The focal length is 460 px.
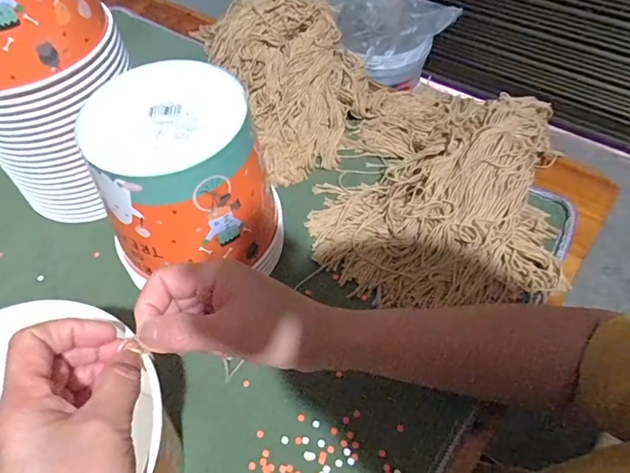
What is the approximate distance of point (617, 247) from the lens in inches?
51.45

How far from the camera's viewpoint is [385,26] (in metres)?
1.240

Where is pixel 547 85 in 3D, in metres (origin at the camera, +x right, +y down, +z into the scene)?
(0.747, -0.488, 1.536)

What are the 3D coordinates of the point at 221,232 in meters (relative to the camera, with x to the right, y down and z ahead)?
(-0.076, -0.003, 0.364)

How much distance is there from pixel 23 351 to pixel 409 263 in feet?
1.050

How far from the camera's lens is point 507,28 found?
149.9 cm

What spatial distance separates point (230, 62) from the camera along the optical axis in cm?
54.3

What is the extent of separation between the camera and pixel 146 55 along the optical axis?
76.4cm

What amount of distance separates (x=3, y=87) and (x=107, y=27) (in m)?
0.109

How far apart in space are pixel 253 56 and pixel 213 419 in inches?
15.45

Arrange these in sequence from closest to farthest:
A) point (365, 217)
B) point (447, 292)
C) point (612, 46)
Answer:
1. point (447, 292)
2. point (365, 217)
3. point (612, 46)

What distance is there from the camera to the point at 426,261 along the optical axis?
433 mm

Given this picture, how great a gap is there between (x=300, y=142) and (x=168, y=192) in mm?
241

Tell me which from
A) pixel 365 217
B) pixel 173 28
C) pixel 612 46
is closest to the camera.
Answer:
pixel 365 217

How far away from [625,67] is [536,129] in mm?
1214

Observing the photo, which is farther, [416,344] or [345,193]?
[345,193]

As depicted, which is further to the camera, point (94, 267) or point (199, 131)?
point (94, 267)

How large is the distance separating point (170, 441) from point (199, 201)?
19.4 centimetres

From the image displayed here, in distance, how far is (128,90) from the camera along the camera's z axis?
0.364 m

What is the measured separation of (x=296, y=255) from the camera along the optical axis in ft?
1.542

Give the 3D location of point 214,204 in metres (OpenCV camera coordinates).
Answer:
(-0.076, -0.024, 0.340)

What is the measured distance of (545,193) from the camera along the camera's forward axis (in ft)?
1.636
